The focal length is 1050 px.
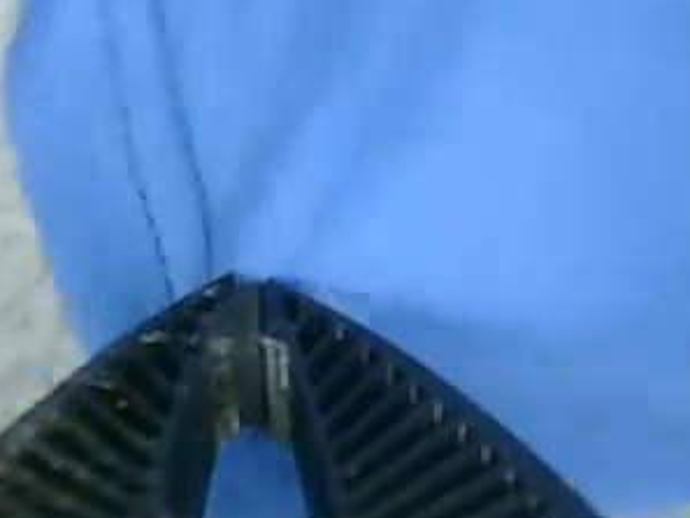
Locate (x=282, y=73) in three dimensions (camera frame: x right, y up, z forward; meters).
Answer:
(-0.007, 0.021, 0.120)

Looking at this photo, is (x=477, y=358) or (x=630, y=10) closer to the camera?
(x=630, y=10)

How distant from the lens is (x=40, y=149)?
4.95 inches

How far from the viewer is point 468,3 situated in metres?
0.116

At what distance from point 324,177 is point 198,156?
1.5 cm

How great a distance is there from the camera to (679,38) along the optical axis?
4.72 inches

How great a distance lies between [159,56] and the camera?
0.386 feet

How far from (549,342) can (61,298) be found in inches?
2.50

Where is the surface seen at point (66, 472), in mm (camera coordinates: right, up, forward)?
(-26, -20, 99)

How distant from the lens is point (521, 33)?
0.389 feet

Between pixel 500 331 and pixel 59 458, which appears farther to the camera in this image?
pixel 500 331

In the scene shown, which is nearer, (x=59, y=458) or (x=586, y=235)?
(x=59, y=458)

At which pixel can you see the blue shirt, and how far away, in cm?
[537, 89], 12.2 cm

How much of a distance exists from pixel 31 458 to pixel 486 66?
0.211ft

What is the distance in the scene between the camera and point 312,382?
4.50 inches

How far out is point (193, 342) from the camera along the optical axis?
120 mm

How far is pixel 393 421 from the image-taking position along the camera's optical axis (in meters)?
0.107
